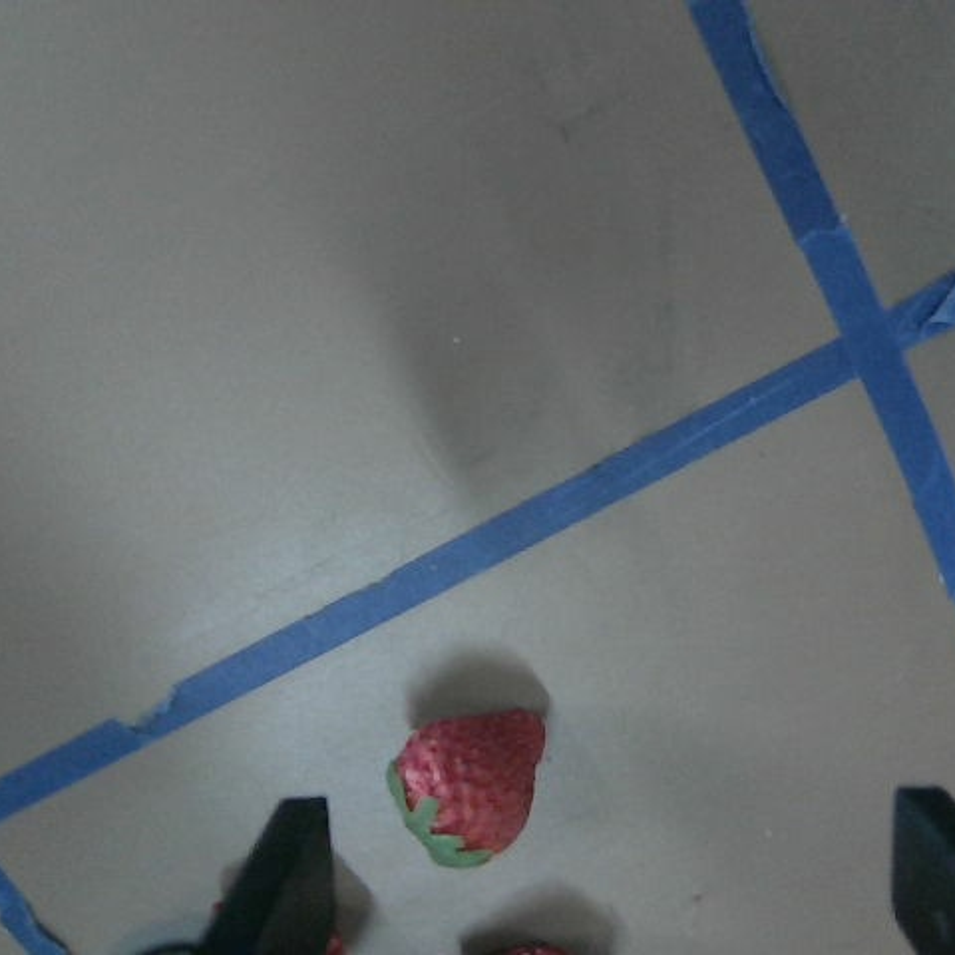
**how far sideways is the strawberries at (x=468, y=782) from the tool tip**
2.7 cm left

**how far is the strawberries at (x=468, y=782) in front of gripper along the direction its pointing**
Roughly 3.0 cm

